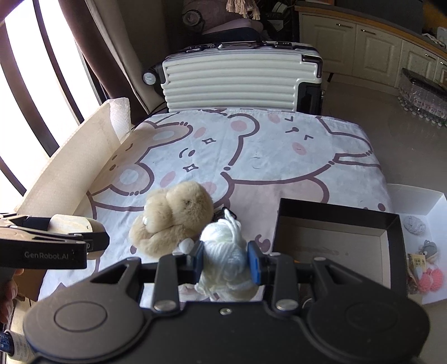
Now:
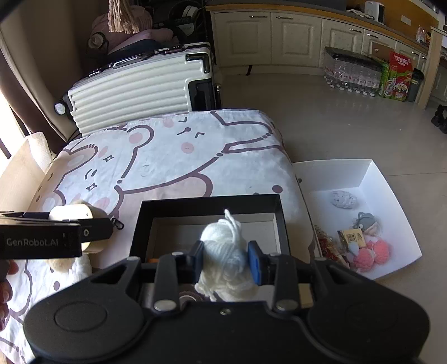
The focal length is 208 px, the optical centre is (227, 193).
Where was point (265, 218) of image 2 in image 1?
[375, 233]
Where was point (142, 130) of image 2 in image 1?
[245, 119]
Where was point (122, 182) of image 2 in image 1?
[231, 170]
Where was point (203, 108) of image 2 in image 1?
[306, 110]
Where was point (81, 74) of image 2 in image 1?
[168, 48]
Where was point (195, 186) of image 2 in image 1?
[312, 190]
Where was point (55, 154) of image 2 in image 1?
[133, 125]
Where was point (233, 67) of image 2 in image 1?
hidden
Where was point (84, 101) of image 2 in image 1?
[180, 76]
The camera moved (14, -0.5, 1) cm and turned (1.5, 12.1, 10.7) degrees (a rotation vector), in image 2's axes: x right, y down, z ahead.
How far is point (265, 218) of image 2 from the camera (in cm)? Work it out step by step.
Same point in image 1: (375, 233)
Lens distortion: too large to triangulate
Depth by eye ≈ 32.2 cm
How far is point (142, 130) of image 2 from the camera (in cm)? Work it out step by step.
Same point in image 1: (245, 119)
Lens distortion: too large to triangulate
Depth by eye ≈ 54.2 cm
